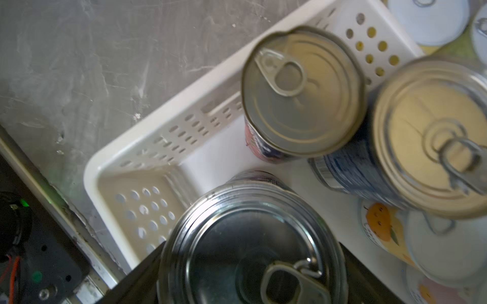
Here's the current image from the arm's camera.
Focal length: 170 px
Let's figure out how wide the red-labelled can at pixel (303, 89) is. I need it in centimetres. About 7 cm across.
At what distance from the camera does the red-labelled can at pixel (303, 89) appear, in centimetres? Roughly 10 cm from the viewpoint.
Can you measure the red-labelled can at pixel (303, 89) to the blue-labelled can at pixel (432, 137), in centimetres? That's roughly 8 cm.
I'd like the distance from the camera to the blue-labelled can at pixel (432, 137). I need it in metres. Looks like 0.10 m.
